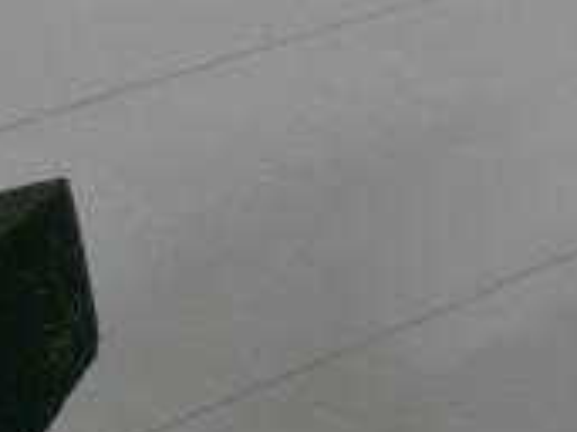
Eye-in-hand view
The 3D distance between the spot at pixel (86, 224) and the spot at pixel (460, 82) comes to 4.1 in.
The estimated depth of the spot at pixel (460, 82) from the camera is 7.9 in.
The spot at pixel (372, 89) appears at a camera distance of 7.9 in.
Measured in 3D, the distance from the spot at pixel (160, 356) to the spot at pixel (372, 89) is 3.6 in.
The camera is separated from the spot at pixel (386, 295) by 6.6 in.
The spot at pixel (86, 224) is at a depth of 7.3 in.
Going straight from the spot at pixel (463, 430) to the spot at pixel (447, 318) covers 1.0 in.
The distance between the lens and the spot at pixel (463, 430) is 5.8 in.
